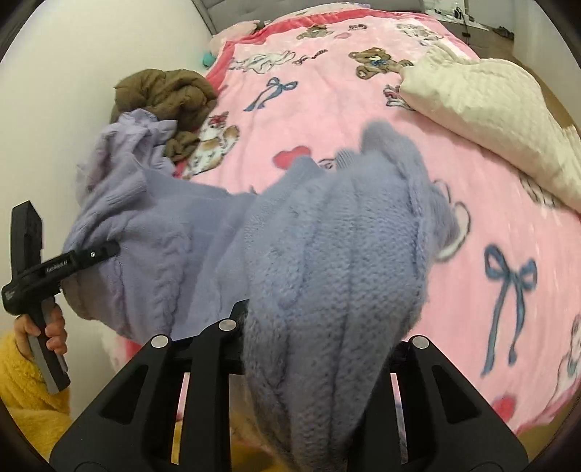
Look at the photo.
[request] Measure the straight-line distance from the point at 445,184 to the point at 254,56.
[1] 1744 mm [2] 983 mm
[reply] [2] 983 mm
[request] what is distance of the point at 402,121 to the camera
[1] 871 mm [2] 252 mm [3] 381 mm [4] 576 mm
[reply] [3] 381 mm
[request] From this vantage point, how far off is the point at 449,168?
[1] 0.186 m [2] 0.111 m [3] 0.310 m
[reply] [3] 0.310 m
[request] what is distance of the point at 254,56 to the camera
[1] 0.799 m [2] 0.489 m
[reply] [1] 0.799 m
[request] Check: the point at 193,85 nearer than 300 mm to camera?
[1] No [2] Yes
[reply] [1] No
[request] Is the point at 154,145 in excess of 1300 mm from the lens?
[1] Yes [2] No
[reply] [2] No
